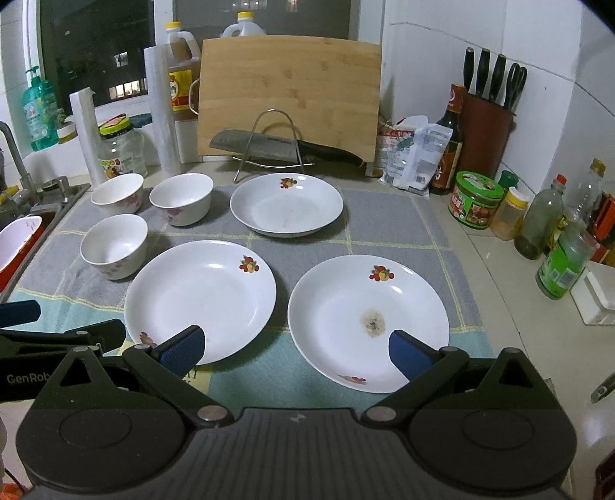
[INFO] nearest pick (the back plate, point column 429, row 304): Point column 429, row 304.
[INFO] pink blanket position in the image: Not visible.
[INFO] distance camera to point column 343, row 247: 41.2 centimetres.
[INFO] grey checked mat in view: YES.
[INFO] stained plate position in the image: column 367, row 321
